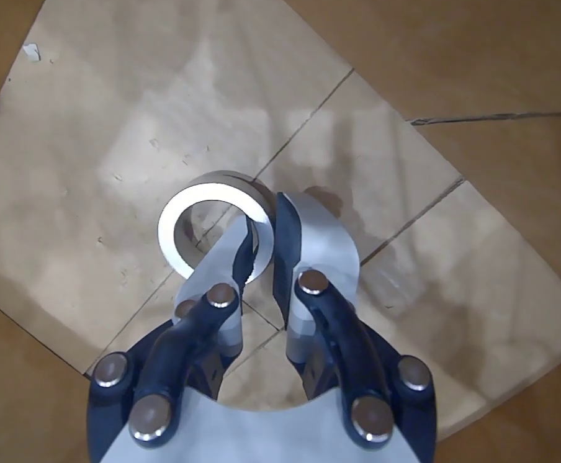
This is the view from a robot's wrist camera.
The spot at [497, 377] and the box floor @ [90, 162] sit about 22.8 centimeters from each other.
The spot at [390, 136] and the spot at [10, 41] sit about 16.6 centimeters from each other.
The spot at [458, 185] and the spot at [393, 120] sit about 4.0 centimeters from each other.
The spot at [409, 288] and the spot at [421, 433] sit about 8.5 centimeters from each other.
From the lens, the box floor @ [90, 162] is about 13.7 centimeters away.
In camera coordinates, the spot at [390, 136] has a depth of 12.2 centimeters.
